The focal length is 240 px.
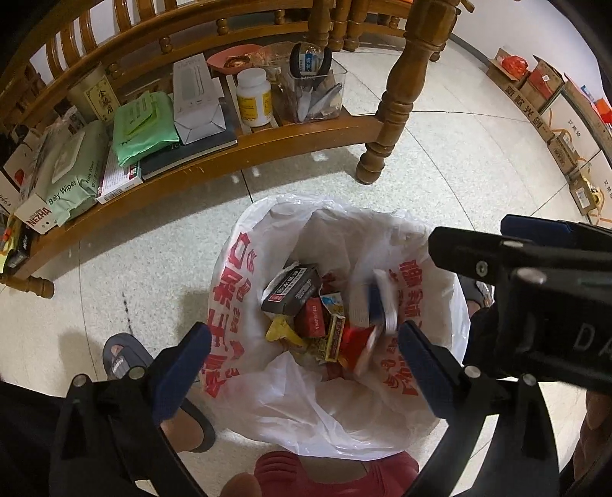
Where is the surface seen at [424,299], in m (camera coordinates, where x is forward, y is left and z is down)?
(0.236, -0.135, 0.047)

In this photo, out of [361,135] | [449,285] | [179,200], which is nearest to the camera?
[449,285]

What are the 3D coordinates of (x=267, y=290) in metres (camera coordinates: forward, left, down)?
(0.327, 0.052, 0.047)

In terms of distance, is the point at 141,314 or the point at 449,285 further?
the point at 141,314

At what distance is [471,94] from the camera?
2.486 ft

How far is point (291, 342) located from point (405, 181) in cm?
44.4

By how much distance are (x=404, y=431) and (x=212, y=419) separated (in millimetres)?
340

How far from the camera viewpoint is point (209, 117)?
0.827 ft

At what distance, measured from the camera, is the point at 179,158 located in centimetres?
27.1

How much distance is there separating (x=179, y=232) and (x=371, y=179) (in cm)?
42.4

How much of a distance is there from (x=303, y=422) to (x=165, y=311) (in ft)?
1.143

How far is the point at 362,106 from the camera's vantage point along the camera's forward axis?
23.39 inches

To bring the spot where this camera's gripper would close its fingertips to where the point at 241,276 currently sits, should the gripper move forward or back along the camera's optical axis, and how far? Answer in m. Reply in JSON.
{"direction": "forward", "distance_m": 0.083}

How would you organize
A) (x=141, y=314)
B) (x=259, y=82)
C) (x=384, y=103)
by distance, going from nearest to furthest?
(x=259, y=82) → (x=384, y=103) → (x=141, y=314)

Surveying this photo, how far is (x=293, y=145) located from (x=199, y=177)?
0.147m

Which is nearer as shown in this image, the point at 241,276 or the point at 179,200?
the point at 241,276

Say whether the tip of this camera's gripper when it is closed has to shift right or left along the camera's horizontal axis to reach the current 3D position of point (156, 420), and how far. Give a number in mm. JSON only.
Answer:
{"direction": "left", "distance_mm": 49}

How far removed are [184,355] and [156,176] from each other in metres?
0.298

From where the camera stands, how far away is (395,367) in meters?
0.248

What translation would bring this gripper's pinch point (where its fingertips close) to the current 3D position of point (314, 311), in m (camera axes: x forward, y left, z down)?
(0.185, -0.014, 0.040)

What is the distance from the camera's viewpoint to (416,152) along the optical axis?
1.794 feet

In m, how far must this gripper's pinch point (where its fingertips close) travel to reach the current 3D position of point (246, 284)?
0.121

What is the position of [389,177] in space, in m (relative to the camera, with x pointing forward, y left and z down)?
(0.509, -0.202, -0.188)

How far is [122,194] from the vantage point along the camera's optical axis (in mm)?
266

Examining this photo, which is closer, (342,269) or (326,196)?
(326,196)

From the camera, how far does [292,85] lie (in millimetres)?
267

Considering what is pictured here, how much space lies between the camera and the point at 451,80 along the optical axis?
0.777m
